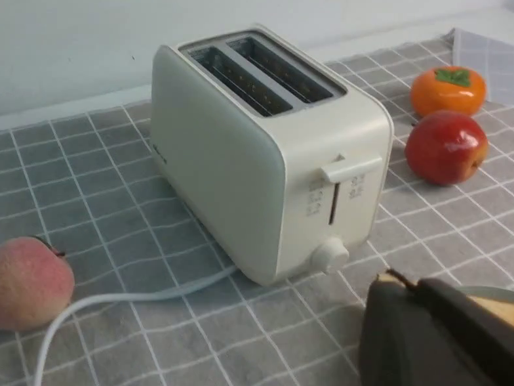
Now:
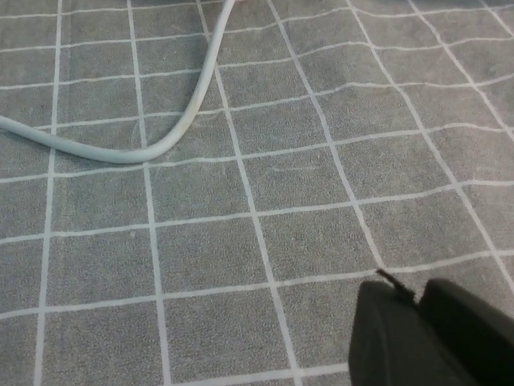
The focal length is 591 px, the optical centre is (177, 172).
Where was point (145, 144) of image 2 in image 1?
out of view
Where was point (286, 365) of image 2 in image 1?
out of view
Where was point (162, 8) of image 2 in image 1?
out of view
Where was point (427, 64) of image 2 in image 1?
[202, 380]
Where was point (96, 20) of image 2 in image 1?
out of view
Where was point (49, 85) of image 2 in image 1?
out of view
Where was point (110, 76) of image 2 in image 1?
out of view
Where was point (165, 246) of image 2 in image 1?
out of view
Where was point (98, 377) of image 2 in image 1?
out of view
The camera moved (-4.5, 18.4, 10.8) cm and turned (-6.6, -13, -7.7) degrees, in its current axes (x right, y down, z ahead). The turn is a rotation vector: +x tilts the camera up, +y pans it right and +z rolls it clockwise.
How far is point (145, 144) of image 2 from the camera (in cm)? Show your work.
Match in image 1: out of view, so can't triangulate
Depth by eye ≈ 30.0 cm
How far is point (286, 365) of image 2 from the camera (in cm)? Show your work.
Match in image 1: out of view, so can't triangulate
Depth by eye ≈ 21.6 cm
